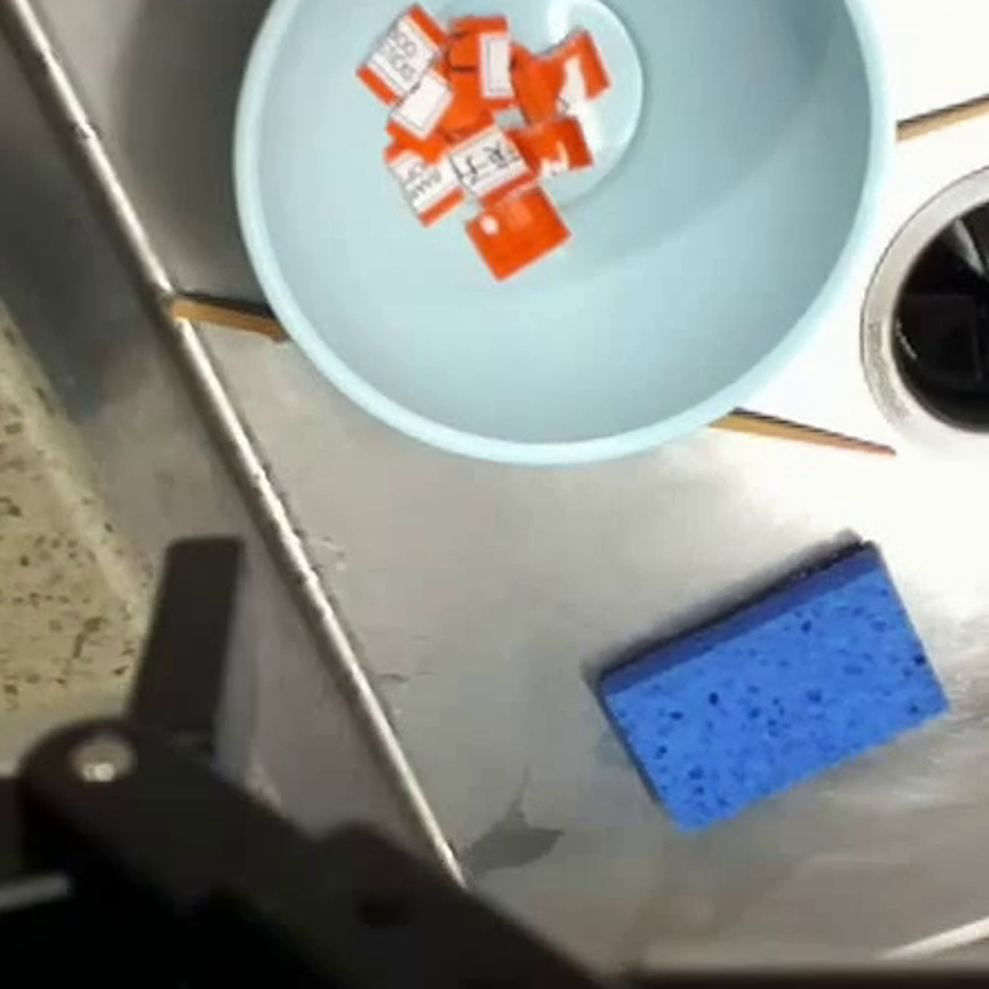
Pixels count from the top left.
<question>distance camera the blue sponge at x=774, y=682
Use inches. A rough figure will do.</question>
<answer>24 in</answer>
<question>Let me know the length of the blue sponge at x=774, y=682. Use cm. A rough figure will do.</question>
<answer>12 cm</answer>
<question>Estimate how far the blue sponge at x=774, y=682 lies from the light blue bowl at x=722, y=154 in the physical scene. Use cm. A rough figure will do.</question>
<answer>21 cm</answer>
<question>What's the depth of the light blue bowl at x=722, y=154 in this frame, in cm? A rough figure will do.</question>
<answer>50 cm</answer>
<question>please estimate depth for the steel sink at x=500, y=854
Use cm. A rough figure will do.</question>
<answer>65 cm</answer>
